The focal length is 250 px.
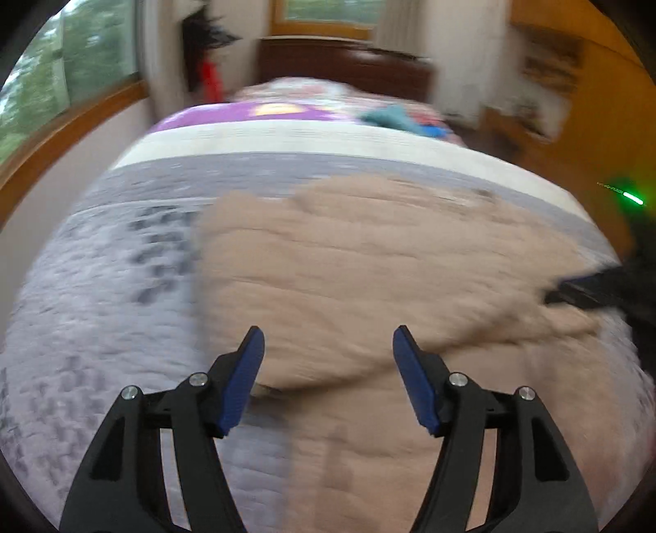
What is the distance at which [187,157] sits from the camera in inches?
15.45

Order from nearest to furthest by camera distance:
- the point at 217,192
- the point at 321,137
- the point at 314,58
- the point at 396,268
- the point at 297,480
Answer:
the point at 297,480
the point at 396,268
the point at 217,192
the point at 321,137
the point at 314,58

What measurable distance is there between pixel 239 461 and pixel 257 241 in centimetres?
18.8

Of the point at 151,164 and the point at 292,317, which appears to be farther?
the point at 151,164

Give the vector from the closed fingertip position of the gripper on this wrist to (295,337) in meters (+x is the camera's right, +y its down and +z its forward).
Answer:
(-0.026, 0.014, 0.045)

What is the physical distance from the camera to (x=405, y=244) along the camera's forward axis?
0.26 m

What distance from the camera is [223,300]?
0.608 feet

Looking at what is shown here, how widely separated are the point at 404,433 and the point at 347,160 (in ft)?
1.32

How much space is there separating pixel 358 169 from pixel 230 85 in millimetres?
2625

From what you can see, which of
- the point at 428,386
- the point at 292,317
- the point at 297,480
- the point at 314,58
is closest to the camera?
the point at 428,386

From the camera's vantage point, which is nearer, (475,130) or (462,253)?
(462,253)

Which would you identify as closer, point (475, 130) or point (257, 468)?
point (257, 468)

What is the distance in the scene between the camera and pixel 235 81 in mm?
1934

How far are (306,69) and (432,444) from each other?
277.2cm

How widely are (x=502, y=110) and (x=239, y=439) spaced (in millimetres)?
3151

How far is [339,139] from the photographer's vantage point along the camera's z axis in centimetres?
46.9

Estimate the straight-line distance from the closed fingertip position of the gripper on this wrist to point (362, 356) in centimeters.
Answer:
5.8

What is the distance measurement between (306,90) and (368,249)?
6.955 feet

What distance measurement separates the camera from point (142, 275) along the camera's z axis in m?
0.23

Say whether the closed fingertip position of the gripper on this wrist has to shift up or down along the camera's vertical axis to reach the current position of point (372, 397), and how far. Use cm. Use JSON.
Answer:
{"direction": "down", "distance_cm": 5.4}

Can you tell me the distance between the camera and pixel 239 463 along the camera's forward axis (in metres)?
0.14

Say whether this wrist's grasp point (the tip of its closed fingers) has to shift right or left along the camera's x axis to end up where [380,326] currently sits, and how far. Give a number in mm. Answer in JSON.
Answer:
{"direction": "right", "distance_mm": 39}

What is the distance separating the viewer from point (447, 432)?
0.06m

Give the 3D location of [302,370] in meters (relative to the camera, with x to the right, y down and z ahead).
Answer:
(-0.020, 0.069, 0.161)

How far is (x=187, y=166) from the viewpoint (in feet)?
1.21

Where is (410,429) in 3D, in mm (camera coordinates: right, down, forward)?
(55, 112, 143)

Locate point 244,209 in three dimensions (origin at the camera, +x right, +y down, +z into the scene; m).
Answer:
(-0.091, -0.062, 0.246)
